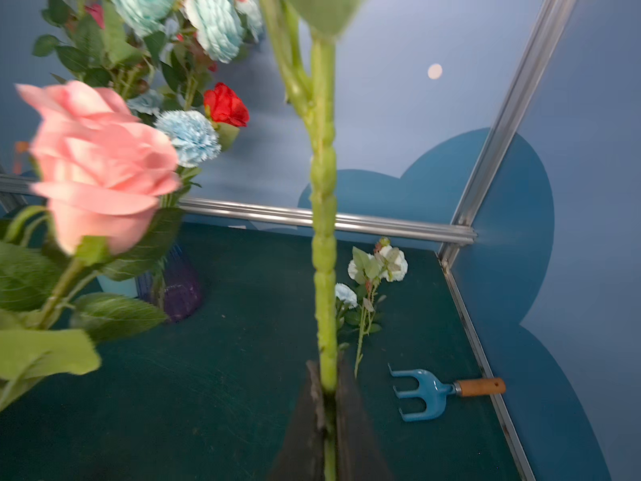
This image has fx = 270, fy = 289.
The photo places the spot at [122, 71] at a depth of 33.2 centimeters.
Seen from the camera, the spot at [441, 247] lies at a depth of 70.8 centimeters.
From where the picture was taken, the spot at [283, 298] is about 59.4 centimeters away.
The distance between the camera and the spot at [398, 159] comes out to 57.4 centimeters.
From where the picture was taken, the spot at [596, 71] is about 33.2 centimeters away.
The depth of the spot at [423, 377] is 48.3 centimeters.
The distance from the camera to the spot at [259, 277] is 63.0 centimeters.
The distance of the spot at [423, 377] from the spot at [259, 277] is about 38.3 centimeters.
